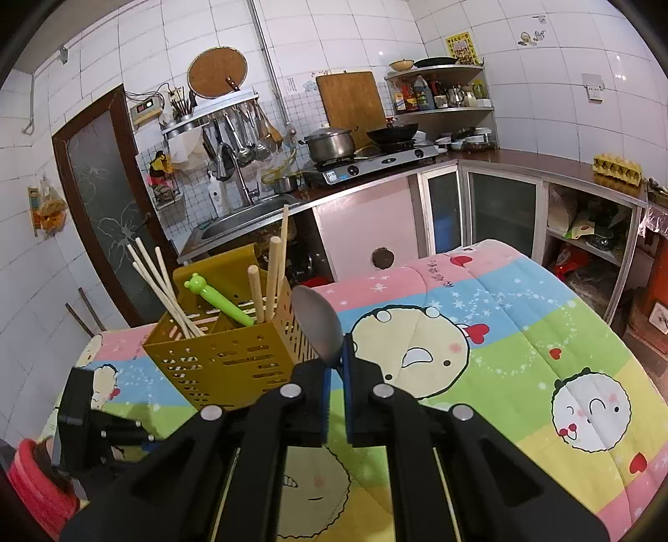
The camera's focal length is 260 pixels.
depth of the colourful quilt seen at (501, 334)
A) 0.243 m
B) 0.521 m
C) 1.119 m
A) 0.243 m
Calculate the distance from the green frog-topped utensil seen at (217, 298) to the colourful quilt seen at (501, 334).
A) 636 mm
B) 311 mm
B) 311 mm
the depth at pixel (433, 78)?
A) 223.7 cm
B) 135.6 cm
B) 135.6 cm
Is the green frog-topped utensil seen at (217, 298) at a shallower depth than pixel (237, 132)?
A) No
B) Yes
B) Yes
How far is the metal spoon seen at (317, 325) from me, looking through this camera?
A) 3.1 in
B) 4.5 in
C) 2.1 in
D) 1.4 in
B) 4.5 in
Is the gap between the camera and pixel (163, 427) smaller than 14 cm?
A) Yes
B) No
B) No
